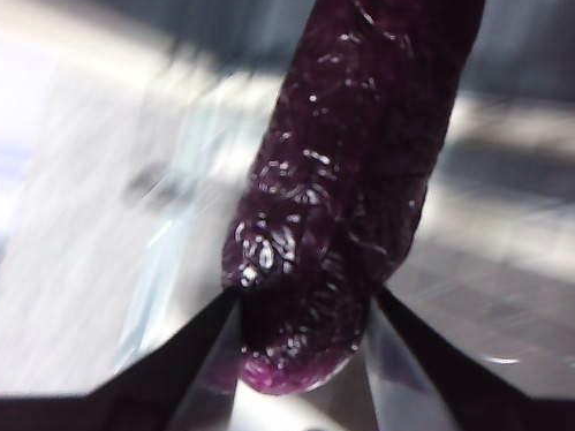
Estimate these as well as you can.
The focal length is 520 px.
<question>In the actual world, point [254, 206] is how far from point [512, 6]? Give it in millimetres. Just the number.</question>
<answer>153</answer>
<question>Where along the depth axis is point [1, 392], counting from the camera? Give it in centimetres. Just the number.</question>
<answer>53.4</answer>
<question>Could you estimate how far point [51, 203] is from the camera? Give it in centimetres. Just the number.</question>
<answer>51.0</answer>
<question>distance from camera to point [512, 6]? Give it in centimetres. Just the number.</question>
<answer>20.4</answer>
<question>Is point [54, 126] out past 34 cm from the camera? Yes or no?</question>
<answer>yes</answer>
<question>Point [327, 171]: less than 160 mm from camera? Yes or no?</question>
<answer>yes</answer>
